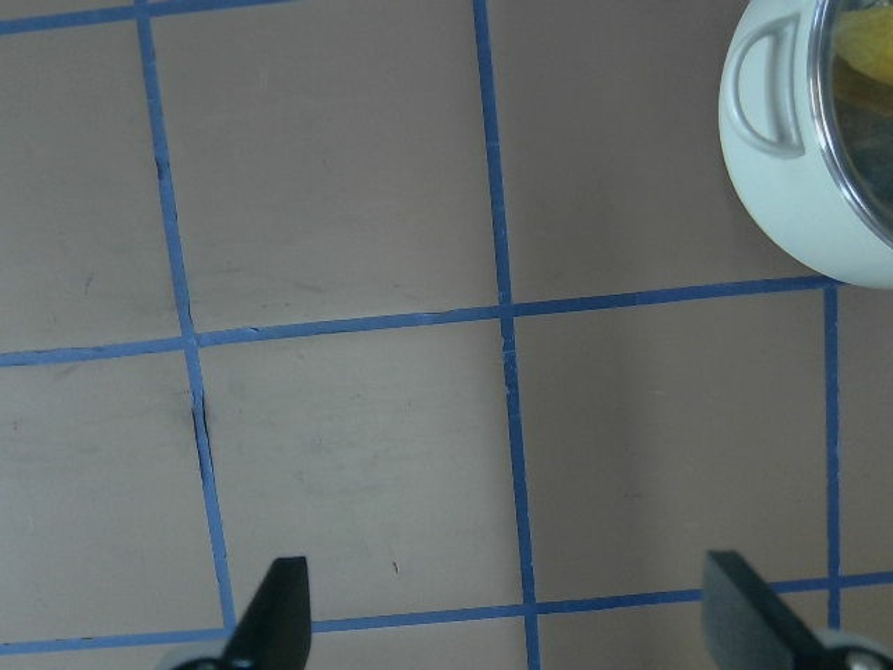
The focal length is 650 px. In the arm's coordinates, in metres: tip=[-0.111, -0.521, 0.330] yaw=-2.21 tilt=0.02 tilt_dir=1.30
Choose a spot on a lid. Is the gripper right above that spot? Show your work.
Lid: pixel (851, 48)
Where the gripper would land: (477, 363)
Offset right in the picture ≈ 0.225 m
Offset up in the picture ≈ 0.201 m
Picture right, in the arm's axes = (cos(yaw), sin(yaw)) = (cos(-2.21), sin(-2.21)) = (-0.597, -0.803)
Picture up, in the arm's axes = (-sin(yaw), cos(yaw)) = (0.803, -0.597)
Move = offset right × picture right + offset up × picture up = 0.225 × (-0.597, -0.803) + 0.201 × (0.803, -0.597) = (0.027, -0.301) m
New position = tip + move = (-0.111, -0.521) + (0.027, -0.301) = (-0.084, -0.822) m
Distance to move = √(0.027² + (-0.301)²) = 0.302 m
Lined up (within 0.02 m)? 0.302 ≥ 0.02, so no
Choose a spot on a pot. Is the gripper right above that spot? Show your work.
Pot: pixel (804, 91)
Where the gripper would land: (477, 363)
Offset right in the picture ≈ 0.171 m
Offset up in the picture ≈ 0.162 m
Picture right, in the arm's axes = (cos(yaw), sin(yaw)) = (cos(-2.21), sin(-2.21)) = (-0.597, -0.803)
Picture up, in the arm's axes = (-sin(yaw), cos(yaw)) = (0.803, -0.597)
Move = offset right × picture right + offset up × picture up = 0.171 × (-0.597, -0.803) + 0.162 × (0.803, -0.597) = (0.028, -0.234) m
New position = tip + move = (-0.111, -0.521) + (0.028, -0.234) = (-0.083, -0.755) m
Distance to move = √(0.028² + (-0.234)²) = 0.236 m
Lined up (within 0.02 m)? 0.236 ≥ 0.02, so no
